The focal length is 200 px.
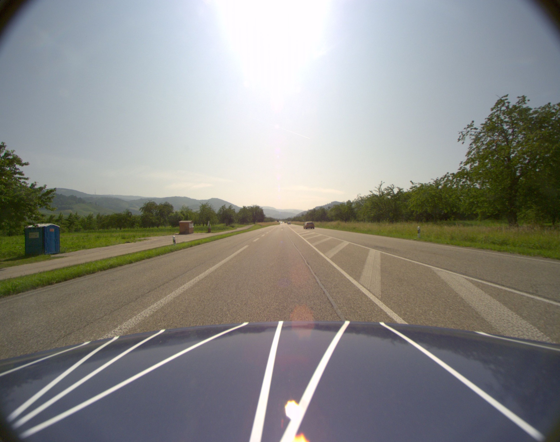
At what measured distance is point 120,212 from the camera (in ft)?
223

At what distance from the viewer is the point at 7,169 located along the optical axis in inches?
418

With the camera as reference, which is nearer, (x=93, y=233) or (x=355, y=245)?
(x=355, y=245)

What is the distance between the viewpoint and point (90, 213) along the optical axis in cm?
7871

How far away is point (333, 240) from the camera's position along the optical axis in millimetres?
16064

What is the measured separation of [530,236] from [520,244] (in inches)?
70.0

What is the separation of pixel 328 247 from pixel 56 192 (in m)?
16.3

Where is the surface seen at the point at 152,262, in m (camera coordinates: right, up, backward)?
(-6.01, -1.82, -9.18)

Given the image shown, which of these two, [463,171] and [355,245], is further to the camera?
[463,171]

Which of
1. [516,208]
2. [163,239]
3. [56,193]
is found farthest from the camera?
[163,239]

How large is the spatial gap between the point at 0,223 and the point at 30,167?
140 inches

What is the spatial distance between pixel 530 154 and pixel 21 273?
30.9 meters

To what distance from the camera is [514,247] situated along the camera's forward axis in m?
9.47

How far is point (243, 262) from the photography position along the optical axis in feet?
27.1

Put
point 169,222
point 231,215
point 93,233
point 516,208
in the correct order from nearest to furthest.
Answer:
1. point 516,208
2. point 93,233
3. point 231,215
4. point 169,222

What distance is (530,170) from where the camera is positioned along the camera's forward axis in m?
13.1

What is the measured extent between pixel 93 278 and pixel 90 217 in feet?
326

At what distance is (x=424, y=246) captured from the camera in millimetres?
11274

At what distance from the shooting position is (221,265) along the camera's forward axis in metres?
7.75

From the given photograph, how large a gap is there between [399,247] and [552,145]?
38.9 ft

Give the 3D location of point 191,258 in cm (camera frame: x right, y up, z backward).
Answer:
(-453, -175, -989)

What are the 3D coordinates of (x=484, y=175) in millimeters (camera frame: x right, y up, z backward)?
(15879, 3737, -15388)

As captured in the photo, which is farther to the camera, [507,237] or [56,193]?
[56,193]
